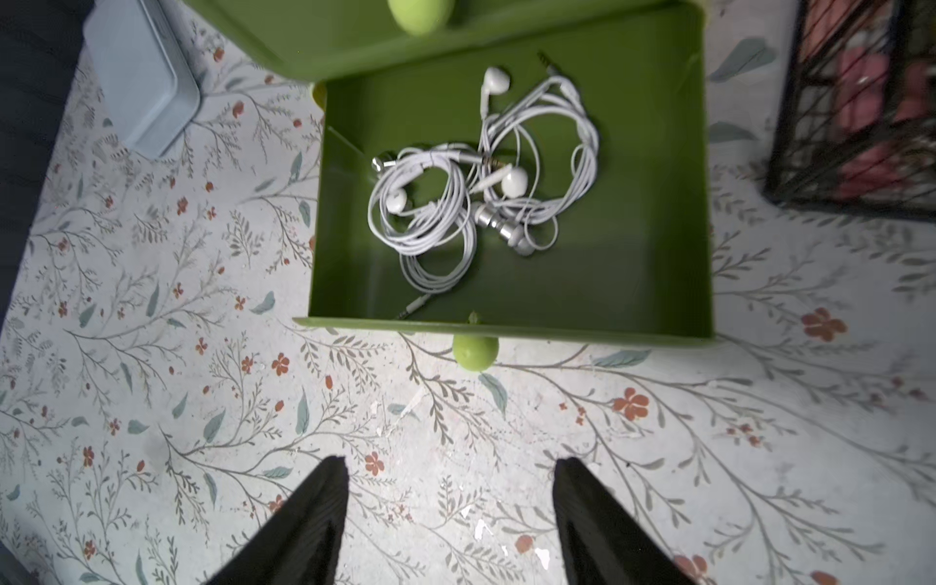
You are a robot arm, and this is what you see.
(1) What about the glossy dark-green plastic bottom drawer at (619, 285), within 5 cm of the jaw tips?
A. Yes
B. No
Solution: B
